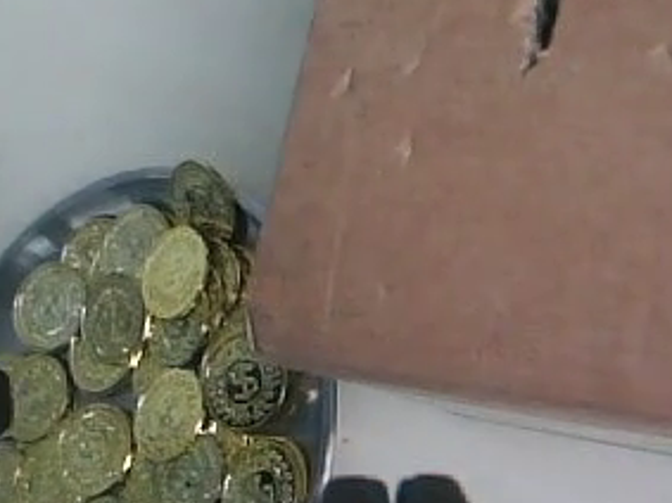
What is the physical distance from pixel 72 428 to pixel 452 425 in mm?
161

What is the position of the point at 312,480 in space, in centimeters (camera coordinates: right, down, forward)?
(-0.8, 7.4, 38.2)

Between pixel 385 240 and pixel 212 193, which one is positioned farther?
pixel 212 193

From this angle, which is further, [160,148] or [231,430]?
[160,148]

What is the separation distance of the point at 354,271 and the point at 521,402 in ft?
0.167

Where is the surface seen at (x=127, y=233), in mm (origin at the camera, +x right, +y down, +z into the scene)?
(-80, -7, 456)

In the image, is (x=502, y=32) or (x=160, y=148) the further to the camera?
(x=160, y=148)

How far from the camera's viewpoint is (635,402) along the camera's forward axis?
0.712 feet

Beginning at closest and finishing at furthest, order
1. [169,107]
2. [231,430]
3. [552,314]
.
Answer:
[552,314] < [231,430] < [169,107]

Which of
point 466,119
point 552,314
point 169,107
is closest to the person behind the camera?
point 552,314

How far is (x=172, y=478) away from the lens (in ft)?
1.361

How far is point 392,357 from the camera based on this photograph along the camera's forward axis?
0.252 m

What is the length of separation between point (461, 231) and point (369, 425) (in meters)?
0.147

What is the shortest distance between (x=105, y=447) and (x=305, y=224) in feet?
0.640

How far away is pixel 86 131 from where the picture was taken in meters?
0.506

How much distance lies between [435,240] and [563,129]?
0.119ft

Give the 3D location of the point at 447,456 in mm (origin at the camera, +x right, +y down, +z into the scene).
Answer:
(35, 64, 363)

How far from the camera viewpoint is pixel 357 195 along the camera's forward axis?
0.882 feet

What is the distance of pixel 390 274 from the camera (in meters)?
0.257

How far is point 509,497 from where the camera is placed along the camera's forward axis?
34.7 centimetres

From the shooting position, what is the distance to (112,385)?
0.444 meters

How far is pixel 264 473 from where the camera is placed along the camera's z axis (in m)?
0.390
